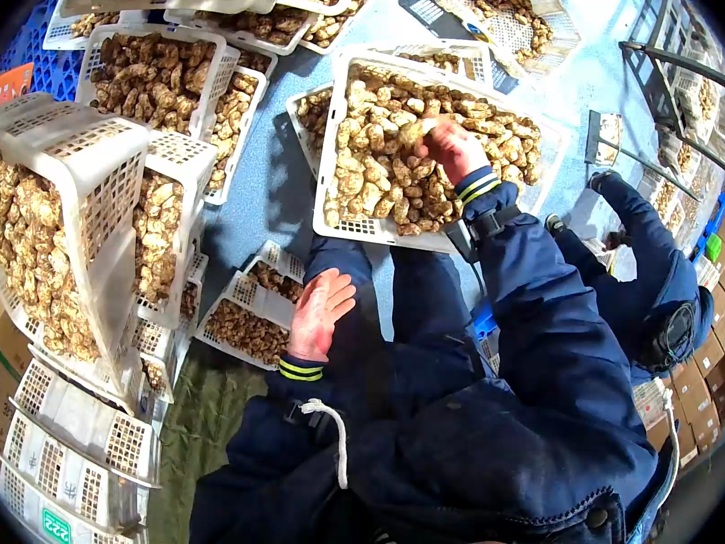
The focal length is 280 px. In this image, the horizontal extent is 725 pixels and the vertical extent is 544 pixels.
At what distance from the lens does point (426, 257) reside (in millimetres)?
715

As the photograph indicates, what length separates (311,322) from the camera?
0.376 m

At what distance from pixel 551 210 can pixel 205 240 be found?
62.73 inches

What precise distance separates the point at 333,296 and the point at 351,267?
227 mm

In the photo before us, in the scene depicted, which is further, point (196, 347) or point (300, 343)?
point (196, 347)

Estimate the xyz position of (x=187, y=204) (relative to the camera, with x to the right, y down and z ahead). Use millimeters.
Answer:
(-216, -84, 290)

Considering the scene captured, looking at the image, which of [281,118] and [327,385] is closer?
[327,385]

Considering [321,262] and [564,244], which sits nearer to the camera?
[321,262]

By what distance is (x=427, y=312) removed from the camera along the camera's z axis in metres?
0.572

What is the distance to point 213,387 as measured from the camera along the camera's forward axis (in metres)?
1.232

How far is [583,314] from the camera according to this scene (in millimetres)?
254

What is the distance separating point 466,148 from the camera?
35.4 cm

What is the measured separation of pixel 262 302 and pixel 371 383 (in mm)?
678

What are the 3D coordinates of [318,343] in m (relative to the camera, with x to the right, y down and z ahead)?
(-0.062, 0.101, 0.383)

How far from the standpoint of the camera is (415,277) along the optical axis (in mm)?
675

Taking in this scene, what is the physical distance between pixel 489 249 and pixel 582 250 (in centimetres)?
97.2

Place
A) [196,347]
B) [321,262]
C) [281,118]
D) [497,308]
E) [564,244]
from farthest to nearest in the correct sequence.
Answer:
[196,347]
[564,244]
[281,118]
[321,262]
[497,308]

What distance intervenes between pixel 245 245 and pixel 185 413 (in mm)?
868

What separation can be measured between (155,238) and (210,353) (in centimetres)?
120.5

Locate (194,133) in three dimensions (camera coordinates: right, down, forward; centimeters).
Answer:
(-28.5, -23.7, 36.8)

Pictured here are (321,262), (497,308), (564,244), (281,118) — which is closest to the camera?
(497,308)

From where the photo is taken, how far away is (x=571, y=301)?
0.901 ft

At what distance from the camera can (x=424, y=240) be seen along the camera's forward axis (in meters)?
0.577
